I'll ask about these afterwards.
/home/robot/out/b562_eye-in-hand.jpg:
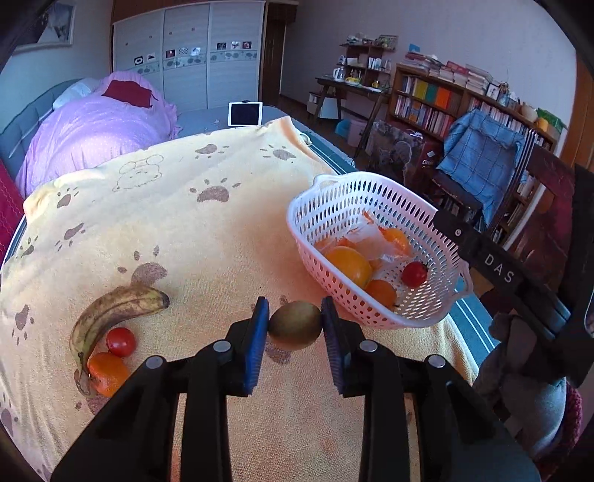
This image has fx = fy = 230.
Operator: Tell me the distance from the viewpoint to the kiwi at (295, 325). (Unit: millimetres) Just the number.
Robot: 104
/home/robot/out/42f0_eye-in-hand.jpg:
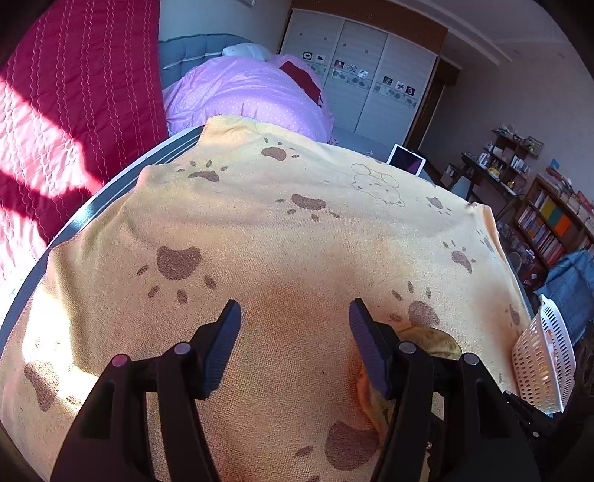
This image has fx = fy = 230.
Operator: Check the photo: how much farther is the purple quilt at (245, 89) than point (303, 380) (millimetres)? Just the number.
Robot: 698
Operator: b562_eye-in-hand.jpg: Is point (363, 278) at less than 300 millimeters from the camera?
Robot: yes
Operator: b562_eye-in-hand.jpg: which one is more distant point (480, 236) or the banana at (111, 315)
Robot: banana at (111, 315)
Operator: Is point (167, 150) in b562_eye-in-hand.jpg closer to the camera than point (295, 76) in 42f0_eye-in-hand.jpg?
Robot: yes
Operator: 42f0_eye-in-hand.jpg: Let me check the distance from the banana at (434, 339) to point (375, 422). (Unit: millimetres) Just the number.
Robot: 83
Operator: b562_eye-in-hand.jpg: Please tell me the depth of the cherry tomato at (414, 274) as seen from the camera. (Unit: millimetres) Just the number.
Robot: 223
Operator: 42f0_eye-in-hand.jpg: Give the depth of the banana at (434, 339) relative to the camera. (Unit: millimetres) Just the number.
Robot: 150
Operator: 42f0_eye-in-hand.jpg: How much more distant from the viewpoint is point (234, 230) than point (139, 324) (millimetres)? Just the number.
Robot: 83
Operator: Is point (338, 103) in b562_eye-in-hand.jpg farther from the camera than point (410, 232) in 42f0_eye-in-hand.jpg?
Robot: yes
